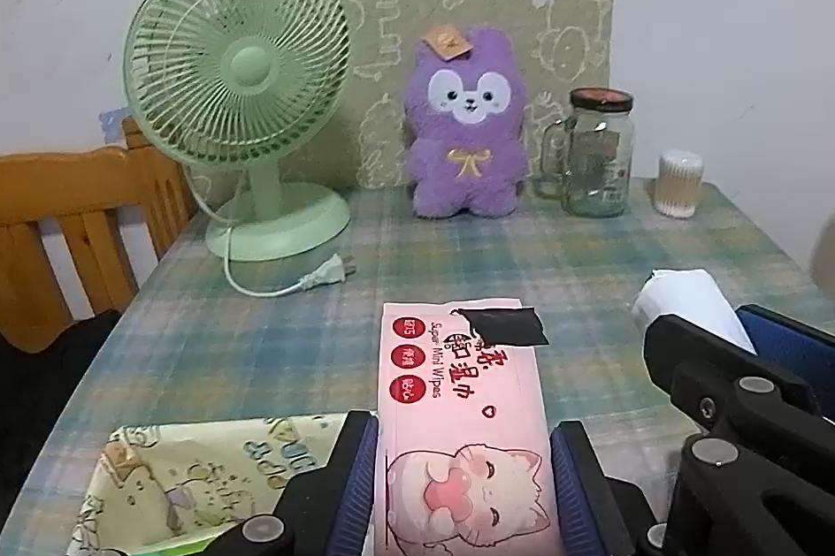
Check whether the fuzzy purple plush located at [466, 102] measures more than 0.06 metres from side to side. yes
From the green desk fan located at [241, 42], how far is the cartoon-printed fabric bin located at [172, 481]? 0.347 metres
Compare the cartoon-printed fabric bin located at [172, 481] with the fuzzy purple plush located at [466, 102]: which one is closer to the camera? the cartoon-printed fabric bin
